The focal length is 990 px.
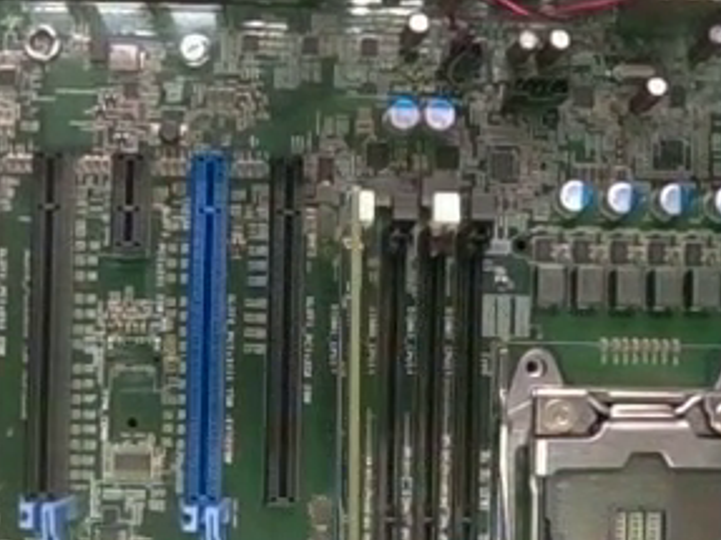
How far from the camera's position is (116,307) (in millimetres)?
259

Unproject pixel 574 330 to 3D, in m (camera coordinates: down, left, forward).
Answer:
(0.016, -0.057, 0.268)

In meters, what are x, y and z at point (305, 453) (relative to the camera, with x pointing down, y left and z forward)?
(0.049, 0.015, 0.259)

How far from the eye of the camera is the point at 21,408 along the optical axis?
0.254 m

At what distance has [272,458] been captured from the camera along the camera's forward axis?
0.831 ft

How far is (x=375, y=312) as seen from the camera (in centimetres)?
26.3

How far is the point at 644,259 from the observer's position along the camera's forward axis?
0.271m

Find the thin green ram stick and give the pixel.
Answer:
(357, 486)

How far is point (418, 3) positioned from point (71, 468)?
0.155 metres

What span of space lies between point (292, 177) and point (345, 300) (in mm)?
35

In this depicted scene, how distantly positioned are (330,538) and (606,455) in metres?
0.075

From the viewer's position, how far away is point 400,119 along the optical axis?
0.858 feet

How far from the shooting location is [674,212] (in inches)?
10.47

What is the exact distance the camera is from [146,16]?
267 mm

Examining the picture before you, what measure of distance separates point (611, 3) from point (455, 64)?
45 mm
